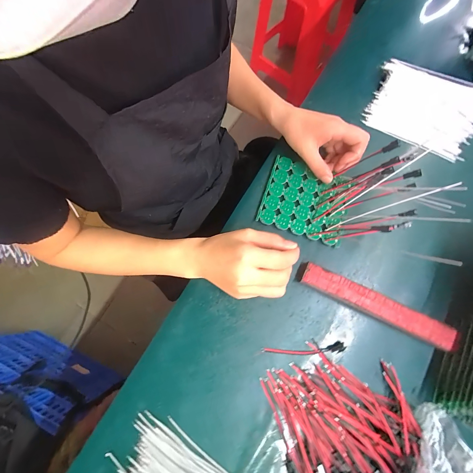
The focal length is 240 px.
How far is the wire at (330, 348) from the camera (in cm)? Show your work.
Edge pixels: (262, 351), (343, 344)
Real span ≈ 10.2 cm
Apparent span = √((343 - 262)² + (351 - 344)²) = 81 px
Depth = focal length × real span / apparent span = 240 × 10.2 / 81 = 30.2 cm
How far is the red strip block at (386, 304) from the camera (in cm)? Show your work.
Edge pixels: (299, 268), (458, 344)
Real span ≈ 22.5 cm
Apparent span = √((458 - 299)² + (344 - 268)²) = 176 px
Depth = focal length × real span / apparent span = 240 × 22.5 / 176 = 30.7 cm
